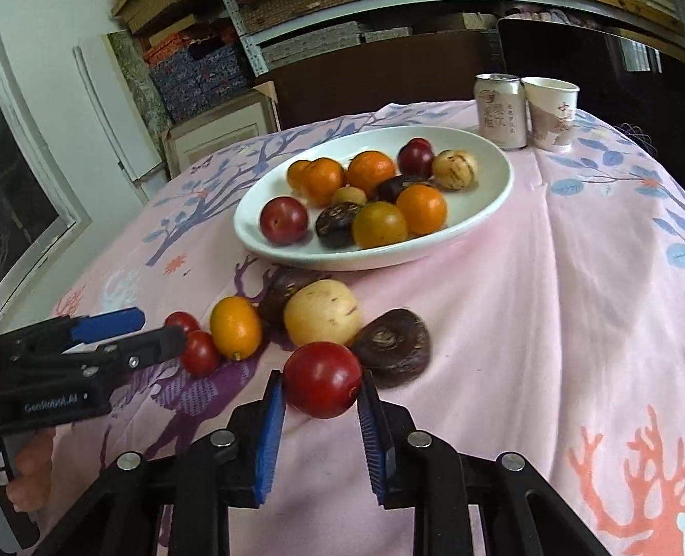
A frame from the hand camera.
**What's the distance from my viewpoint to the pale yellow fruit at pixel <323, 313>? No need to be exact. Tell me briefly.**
Approximately 16 cm.

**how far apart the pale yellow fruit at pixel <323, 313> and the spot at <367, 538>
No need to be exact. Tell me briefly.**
I get 11 cm.

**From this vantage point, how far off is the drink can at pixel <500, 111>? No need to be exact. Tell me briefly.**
29 cm, roughly.

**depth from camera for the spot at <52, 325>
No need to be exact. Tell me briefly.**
Looks like 14 cm.

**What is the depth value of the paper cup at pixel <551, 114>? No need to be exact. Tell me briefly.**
Approximately 26 cm.

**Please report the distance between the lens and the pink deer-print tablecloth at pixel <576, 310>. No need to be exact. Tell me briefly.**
15 cm or so.

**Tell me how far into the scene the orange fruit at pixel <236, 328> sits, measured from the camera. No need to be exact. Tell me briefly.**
It's 18 cm away.

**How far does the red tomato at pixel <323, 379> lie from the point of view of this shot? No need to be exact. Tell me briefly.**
Depth: 10 cm.

